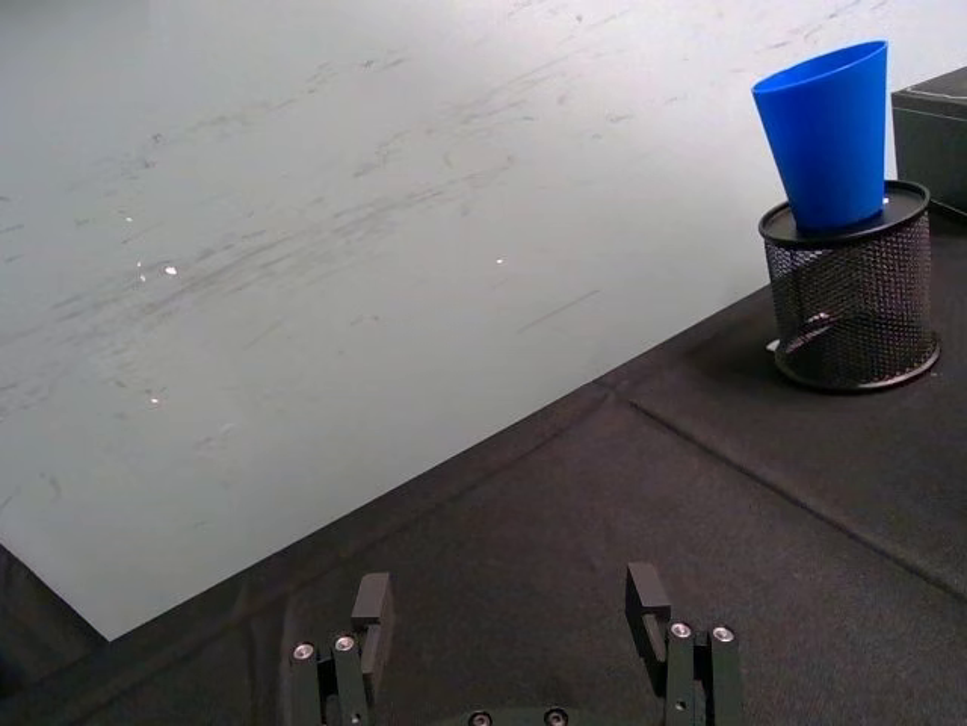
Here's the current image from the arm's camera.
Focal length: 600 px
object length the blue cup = 95 mm
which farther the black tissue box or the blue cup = the black tissue box
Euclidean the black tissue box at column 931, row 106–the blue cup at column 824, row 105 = 268 mm
